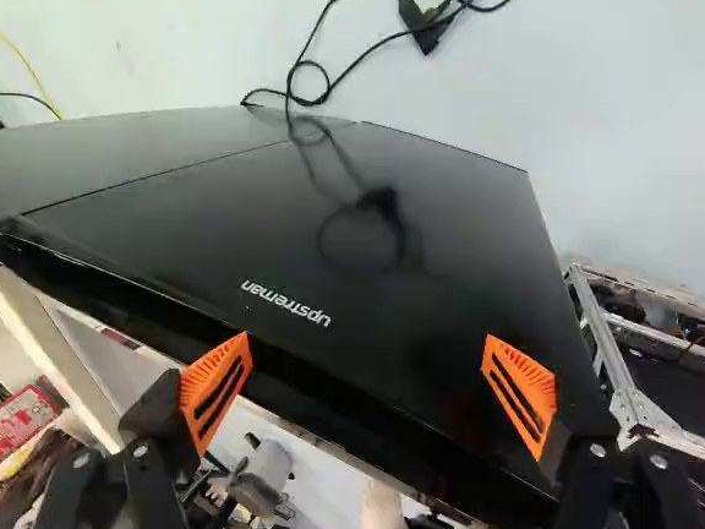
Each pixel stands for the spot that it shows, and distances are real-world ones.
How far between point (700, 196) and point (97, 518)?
1062 millimetres

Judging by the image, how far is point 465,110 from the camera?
74.1cm

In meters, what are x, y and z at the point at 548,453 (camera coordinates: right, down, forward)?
(0.079, 0.076, 0.109)

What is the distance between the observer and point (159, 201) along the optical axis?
11.19 inches

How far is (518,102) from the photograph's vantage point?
0.689 meters

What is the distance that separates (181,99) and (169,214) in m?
1.055

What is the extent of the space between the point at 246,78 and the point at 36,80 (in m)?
1.151

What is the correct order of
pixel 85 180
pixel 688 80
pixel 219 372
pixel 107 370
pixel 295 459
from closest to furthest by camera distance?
pixel 219 372 → pixel 85 180 → pixel 107 370 → pixel 688 80 → pixel 295 459

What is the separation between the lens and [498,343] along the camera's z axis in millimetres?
158

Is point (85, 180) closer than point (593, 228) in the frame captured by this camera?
Yes

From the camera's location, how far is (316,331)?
0.610 feet

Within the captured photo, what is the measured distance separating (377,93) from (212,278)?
0.780 meters

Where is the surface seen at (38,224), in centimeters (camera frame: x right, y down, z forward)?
(-24.1, -3.1, 23.2)

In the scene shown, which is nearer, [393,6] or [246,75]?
[393,6]

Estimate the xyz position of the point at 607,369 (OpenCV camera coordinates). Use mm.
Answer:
(416, 170, 446)

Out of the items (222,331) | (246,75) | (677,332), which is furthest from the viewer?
(246,75)

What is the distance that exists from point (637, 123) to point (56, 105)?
2.107 m

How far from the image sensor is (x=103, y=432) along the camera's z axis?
14.71 inches

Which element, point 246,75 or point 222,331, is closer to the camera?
point 222,331

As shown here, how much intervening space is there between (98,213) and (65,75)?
1544 millimetres

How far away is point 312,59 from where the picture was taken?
2.727 feet

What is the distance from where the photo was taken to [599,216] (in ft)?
2.366

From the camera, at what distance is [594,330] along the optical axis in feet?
1.700
